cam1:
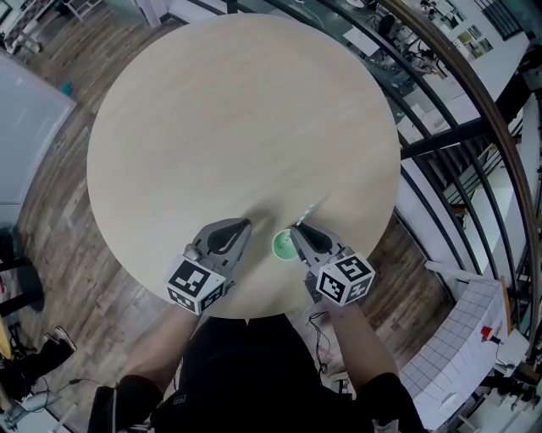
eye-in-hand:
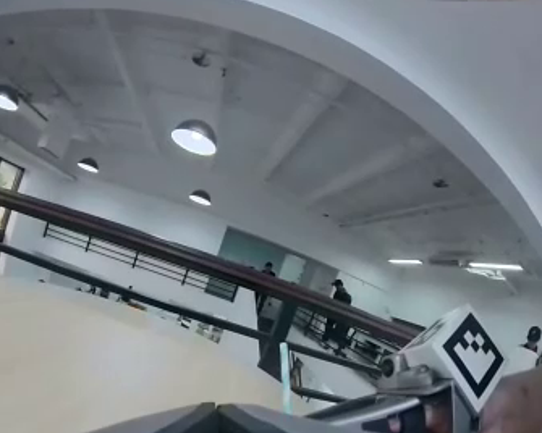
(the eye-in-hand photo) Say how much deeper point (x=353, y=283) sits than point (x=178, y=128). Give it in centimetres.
430 centimeters

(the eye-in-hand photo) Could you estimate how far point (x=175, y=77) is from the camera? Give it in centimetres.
358 centimeters

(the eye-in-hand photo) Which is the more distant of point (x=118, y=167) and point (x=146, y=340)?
point (x=118, y=167)

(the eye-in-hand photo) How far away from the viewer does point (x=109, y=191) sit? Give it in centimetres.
545 centimeters

